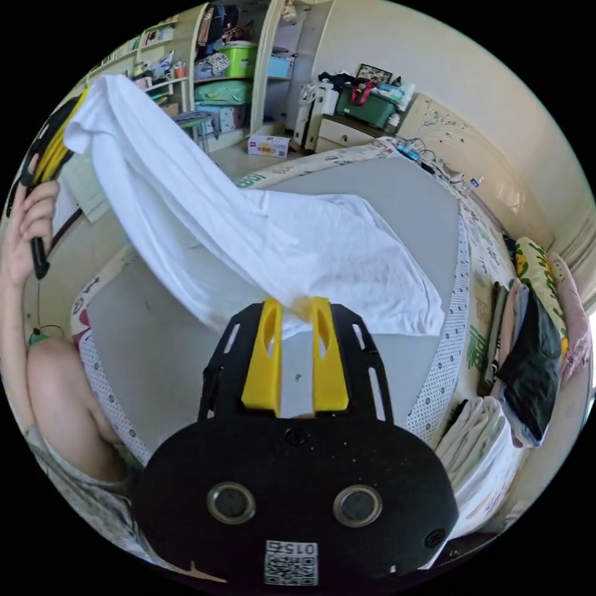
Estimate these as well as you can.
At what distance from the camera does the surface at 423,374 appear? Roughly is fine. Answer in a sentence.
Looking through the camera, the surface at 423,374 is about 13 inches away.
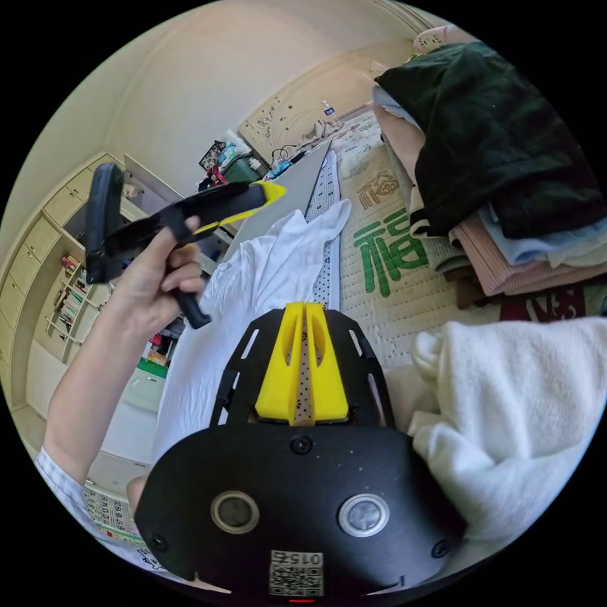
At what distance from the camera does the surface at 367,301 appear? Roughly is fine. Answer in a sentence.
Looking through the camera, the surface at 367,301 is about 9 inches away.
